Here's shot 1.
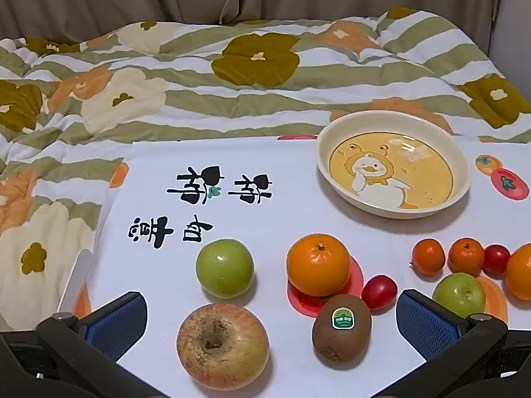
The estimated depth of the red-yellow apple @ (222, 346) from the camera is 0.274 m.
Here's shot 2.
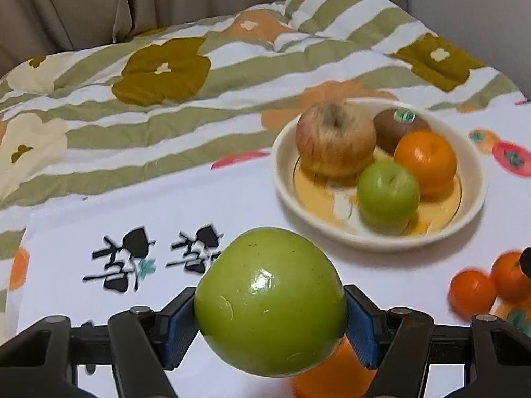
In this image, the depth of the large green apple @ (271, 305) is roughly 0.115 m.
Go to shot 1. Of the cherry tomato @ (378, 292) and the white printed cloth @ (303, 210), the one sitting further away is the white printed cloth.
